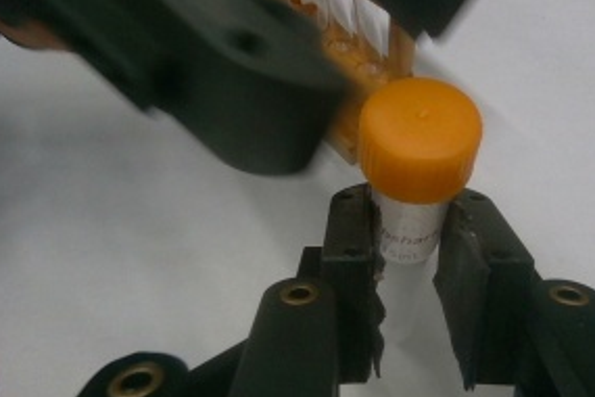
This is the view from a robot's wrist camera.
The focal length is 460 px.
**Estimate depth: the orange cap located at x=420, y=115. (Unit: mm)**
The orange cap located at x=420, y=115 sits about 64 millimetres away.

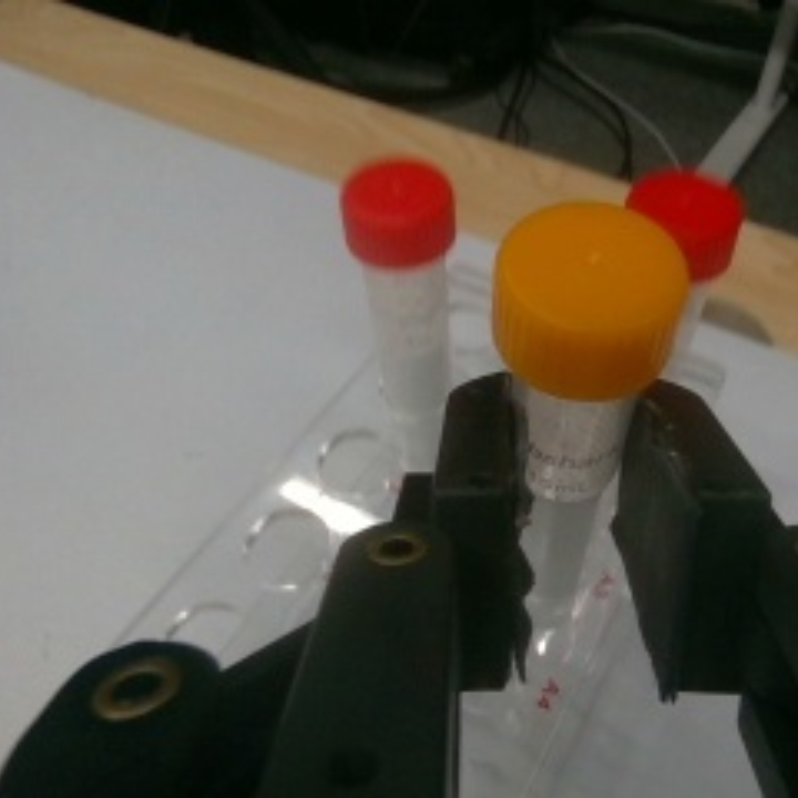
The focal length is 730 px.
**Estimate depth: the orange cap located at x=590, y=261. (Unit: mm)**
The orange cap located at x=590, y=261 sits about 64 millimetres away.

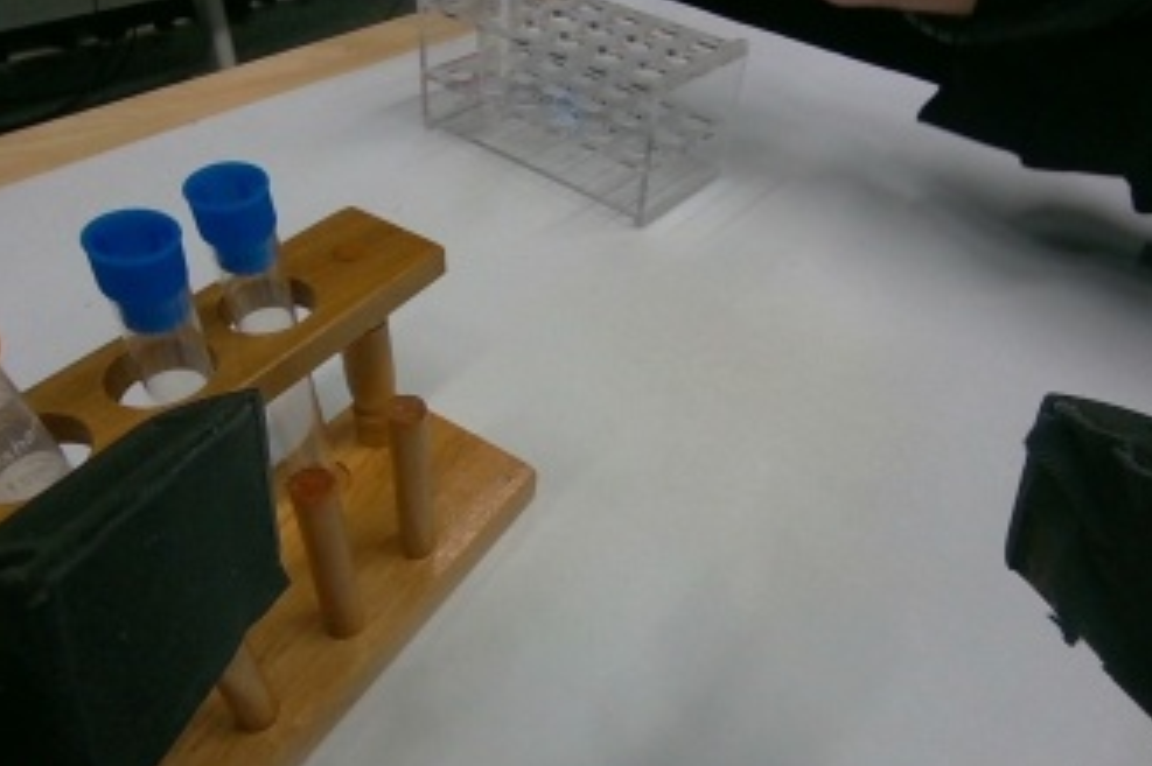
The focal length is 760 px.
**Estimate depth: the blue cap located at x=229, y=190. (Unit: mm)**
The blue cap located at x=229, y=190 sits about 155 millimetres away.

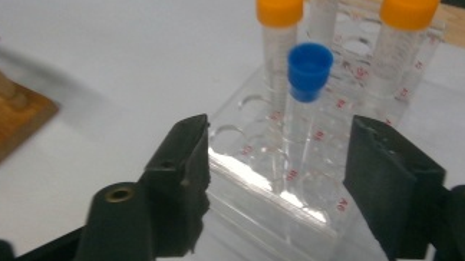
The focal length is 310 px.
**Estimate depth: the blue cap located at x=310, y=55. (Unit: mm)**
The blue cap located at x=310, y=55 sits about 115 millimetres away.

